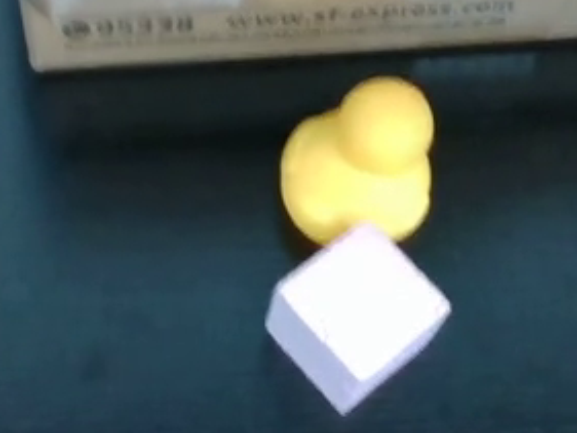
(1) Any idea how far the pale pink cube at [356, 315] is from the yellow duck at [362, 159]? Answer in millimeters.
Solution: About 52 millimeters.
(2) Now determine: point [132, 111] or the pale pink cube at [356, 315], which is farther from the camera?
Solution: My answer is point [132, 111].
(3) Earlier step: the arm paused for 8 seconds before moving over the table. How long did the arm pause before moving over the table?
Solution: 8 seconds
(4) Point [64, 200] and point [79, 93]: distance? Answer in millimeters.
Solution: Close to 39 millimeters.
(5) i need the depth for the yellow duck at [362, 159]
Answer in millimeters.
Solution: Roughly 375 millimeters.
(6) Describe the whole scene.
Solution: A yellow toy duck and a pale pinkish-white cube sit close together on a dark surface. Part of a cardboard-coloured box or package with printed text runs along the top of the view. The picture is a bit blurry.
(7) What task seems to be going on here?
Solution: Probably picking up or moving small objects
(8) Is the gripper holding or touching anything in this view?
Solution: No gripper fingers are visible, and nothing appears to be held.
